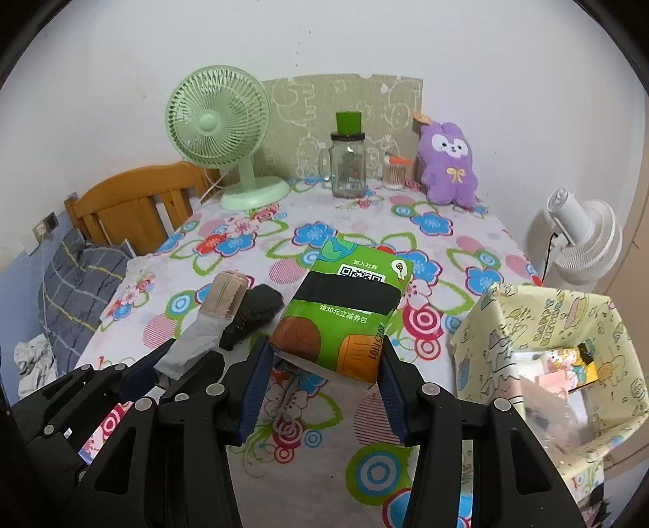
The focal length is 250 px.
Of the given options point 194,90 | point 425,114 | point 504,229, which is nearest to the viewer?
point 194,90

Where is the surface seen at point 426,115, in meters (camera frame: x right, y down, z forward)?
(0.256, -0.400, 0.477)

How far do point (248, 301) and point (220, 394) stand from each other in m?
0.196

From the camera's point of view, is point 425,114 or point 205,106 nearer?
point 205,106

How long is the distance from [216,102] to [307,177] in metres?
0.344

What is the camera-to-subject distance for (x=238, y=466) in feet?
0.518

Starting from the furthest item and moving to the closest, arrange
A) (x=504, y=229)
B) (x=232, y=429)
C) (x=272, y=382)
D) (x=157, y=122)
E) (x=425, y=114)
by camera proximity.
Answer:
(x=157, y=122) → (x=425, y=114) → (x=504, y=229) → (x=272, y=382) → (x=232, y=429)

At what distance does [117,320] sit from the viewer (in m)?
0.287

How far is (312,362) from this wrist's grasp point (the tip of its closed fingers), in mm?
29

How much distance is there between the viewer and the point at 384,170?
53.3 cm

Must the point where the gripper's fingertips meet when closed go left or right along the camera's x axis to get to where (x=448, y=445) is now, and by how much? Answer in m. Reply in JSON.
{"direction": "right", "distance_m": 0.033}

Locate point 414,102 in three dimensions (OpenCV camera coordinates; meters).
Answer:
(0.221, -0.422, 0.463)

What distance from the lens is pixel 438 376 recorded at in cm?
21.1

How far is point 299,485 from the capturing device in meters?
0.147

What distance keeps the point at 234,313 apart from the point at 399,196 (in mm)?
475

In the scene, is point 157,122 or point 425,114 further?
point 157,122

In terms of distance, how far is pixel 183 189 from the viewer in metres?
0.665

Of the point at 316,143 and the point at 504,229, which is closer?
the point at 504,229

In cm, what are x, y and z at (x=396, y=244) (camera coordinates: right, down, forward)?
(11.5, -5.3, 37.6)

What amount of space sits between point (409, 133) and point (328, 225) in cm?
34.8

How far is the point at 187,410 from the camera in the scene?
0.063 metres

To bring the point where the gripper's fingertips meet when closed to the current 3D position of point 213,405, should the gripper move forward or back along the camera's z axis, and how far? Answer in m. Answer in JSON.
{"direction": "back", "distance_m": 0.062}

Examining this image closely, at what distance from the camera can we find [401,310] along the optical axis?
278 mm

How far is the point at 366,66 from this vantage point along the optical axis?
42.0 centimetres

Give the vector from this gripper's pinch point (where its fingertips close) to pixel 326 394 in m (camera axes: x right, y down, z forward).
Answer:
(0.003, 0.069, 0.081)

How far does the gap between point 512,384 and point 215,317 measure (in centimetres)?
18.4
